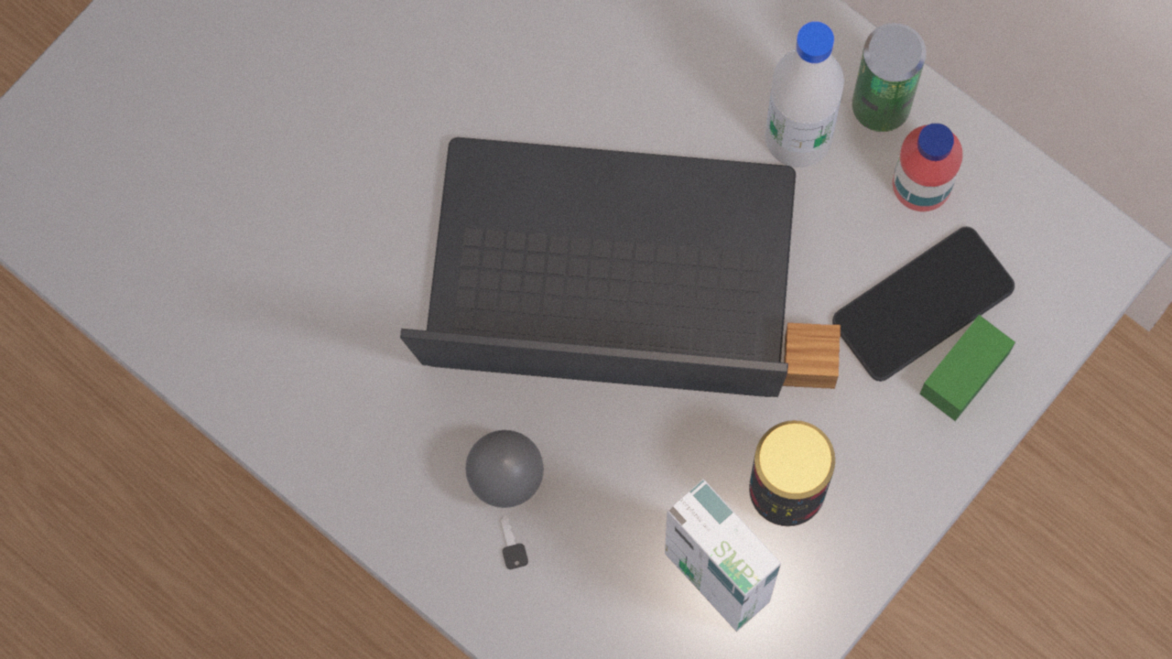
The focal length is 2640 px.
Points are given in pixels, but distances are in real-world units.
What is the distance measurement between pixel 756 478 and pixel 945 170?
318mm

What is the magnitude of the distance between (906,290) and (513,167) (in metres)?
0.364

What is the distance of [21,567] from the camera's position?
9.907 feet

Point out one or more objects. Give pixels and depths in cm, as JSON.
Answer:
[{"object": "laptop", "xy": [610, 267], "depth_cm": 231.6}, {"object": "phone", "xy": [923, 303], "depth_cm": 230.6}]

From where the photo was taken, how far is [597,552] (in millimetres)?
2260

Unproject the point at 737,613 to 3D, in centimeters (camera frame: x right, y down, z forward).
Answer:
(12.4, 23.3, 216.1)

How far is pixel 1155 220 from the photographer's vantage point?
2793 mm

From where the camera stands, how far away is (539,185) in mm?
2338

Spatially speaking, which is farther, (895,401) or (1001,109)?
(1001,109)

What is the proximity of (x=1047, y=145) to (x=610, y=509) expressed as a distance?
32.20 inches

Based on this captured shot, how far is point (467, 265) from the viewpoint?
2.318 m

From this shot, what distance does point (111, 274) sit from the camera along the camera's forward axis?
7.663ft

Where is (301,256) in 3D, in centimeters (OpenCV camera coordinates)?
(-25.2, -6.4, 233.7)

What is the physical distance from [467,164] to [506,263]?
0.099m

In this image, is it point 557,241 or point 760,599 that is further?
point 557,241

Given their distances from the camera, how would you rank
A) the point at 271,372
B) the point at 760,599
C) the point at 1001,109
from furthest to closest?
the point at 1001,109 → the point at 271,372 → the point at 760,599

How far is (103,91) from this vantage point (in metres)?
2.383

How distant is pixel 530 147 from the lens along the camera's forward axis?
7.703ft
